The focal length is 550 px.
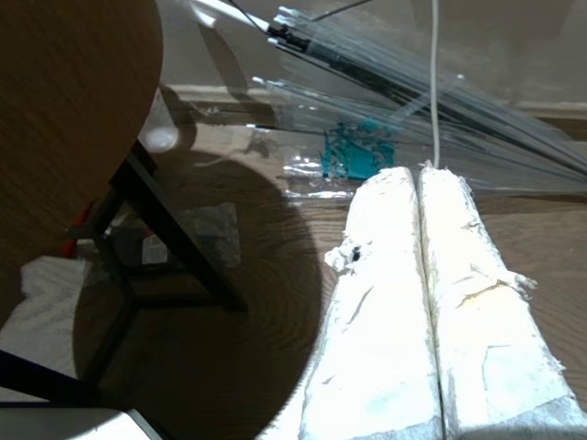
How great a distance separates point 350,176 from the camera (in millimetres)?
807

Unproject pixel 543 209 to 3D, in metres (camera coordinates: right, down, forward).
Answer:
(0.367, -0.015, 0.767)

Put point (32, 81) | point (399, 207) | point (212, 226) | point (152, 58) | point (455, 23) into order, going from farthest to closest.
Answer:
1. point (212, 226)
2. point (455, 23)
3. point (152, 58)
4. point (32, 81)
5. point (399, 207)

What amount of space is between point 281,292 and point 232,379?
130 mm

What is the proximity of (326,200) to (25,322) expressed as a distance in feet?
1.469

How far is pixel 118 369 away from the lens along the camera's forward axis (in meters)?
0.756

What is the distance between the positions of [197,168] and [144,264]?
0.547ft

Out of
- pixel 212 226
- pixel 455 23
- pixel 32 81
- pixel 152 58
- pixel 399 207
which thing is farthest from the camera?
pixel 212 226

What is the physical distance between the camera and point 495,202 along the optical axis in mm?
784

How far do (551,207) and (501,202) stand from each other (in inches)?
2.87

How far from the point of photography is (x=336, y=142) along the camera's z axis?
2.682ft

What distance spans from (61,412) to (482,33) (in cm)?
60.6

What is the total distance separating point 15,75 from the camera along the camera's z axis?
0.278 m

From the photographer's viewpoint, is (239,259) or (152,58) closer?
(152,58)

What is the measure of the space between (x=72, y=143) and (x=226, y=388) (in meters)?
0.476

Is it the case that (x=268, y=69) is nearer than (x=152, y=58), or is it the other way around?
(x=152, y=58)

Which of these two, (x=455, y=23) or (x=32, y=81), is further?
(x=455, y=23)

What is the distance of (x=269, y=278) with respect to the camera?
0.774 meters

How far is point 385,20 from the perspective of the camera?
660mm

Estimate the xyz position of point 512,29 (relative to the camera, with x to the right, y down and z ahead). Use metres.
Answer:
(0.268, -0.234, 0.644)

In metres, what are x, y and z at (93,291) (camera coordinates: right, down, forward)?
(-0.274, 0.099, 0.806)

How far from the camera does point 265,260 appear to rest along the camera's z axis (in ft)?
2.583

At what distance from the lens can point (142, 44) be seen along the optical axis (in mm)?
379
